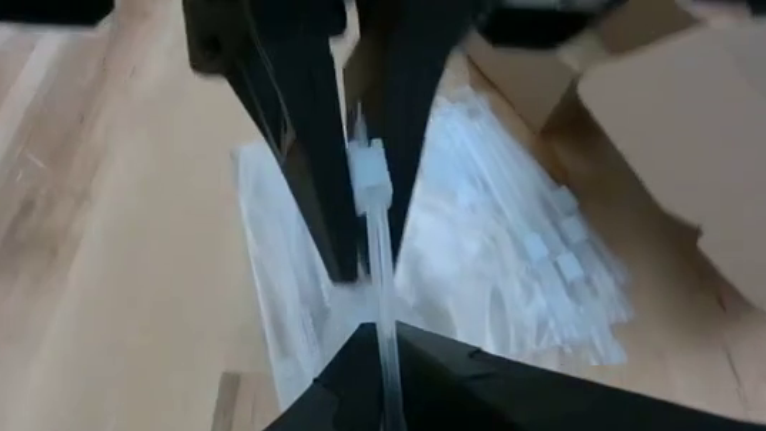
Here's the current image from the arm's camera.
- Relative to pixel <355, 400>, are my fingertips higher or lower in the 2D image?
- Higher
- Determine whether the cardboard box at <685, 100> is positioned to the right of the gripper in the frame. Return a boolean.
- True
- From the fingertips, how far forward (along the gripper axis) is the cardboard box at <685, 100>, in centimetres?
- Around 16.2 centimetres
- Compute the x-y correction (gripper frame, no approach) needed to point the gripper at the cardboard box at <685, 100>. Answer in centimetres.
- 17.5 centimetres to the right / 4.9 centimetres up
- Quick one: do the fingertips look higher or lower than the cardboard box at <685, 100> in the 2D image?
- Lower
